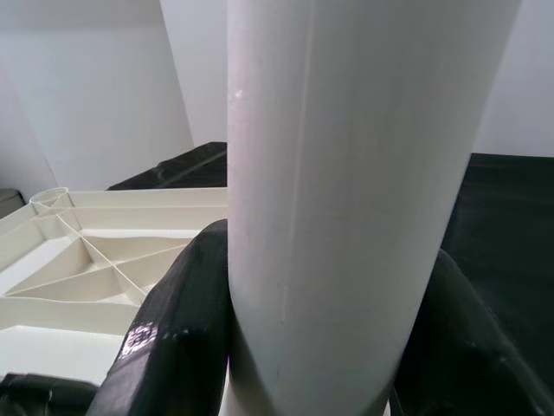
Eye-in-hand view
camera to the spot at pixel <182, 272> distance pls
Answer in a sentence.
The spot at pixel <182, 272> lies at roughly 6.4 centimetres from the camera.
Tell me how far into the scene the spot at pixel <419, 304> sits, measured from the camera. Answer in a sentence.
The depth at the spot at pixel <419, 304> is 6.0 centimetres.
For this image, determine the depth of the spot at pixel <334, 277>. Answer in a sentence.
From where the picture was taken, the spot at pixel <334, 277> is about 5.2 centimetres away.
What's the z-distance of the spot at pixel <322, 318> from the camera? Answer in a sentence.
The z-distance from the camera to the spot at pixel <322, 318> is 5.4 centimetres.
